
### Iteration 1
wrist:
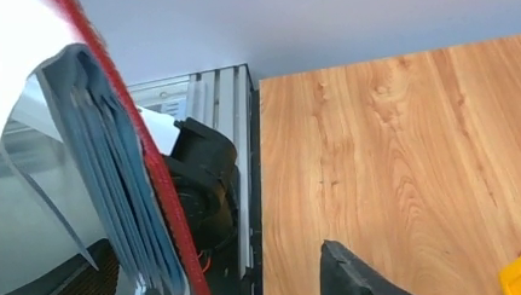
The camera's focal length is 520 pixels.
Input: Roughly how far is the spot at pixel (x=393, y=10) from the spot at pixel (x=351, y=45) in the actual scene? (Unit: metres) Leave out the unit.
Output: 0.075
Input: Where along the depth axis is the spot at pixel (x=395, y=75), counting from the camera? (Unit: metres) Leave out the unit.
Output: 0.724
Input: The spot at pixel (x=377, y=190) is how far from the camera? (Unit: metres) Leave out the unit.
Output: 0.593

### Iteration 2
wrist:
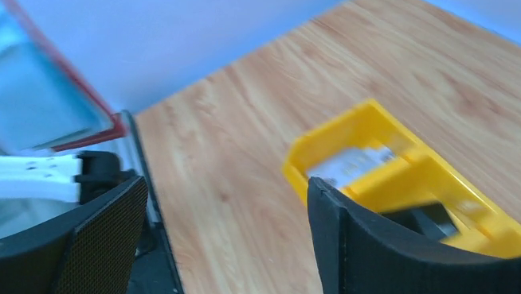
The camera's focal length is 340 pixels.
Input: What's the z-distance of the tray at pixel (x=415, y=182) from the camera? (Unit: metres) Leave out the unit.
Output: 0.486
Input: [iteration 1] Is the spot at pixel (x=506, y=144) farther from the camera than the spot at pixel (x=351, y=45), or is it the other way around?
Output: spot at pixel (x=351, y=45)
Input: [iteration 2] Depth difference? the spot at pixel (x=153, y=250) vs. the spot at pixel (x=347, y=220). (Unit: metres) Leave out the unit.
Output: 0.474
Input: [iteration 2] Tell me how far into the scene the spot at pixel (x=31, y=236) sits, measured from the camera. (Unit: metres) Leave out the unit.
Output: 0.079
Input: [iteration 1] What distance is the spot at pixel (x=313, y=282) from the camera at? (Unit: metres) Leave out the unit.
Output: 0.529
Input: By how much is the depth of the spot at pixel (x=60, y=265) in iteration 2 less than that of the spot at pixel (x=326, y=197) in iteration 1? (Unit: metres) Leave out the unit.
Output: 0.525
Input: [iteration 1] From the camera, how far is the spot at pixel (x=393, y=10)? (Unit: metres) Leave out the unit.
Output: 0.744
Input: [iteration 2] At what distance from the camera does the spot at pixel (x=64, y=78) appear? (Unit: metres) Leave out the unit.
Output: 0.178
